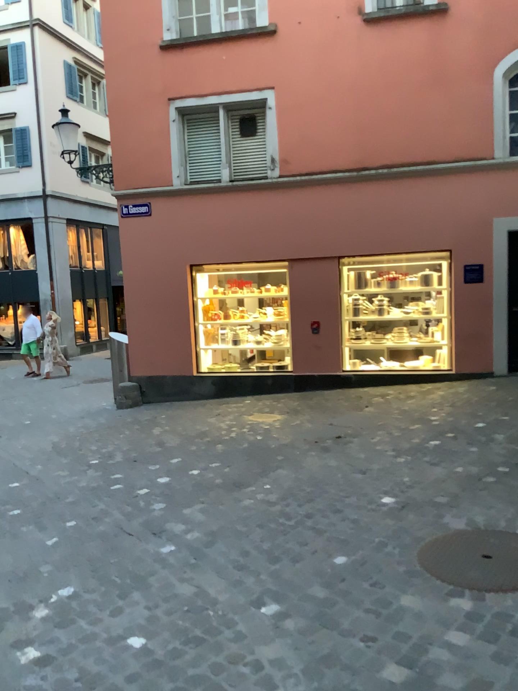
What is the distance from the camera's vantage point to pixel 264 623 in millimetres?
2613

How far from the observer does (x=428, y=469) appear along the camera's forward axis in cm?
453

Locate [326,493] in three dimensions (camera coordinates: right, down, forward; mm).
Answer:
(507, 1153, 4250)

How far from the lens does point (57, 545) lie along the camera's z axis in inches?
149

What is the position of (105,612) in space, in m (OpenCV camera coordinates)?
(-0.75, 1.35, 2.82)

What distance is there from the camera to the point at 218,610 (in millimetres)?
2760

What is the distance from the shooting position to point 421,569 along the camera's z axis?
299 centimetres

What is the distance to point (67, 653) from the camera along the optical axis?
2488 millimetres

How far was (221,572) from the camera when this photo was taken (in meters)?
3.16

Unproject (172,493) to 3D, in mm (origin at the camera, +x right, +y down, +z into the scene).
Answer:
(-693, 1269, 4680)

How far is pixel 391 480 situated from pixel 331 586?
163 cm

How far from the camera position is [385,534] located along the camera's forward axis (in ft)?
11.3

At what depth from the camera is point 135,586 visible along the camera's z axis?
309 cm

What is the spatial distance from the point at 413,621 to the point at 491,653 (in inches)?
14.1
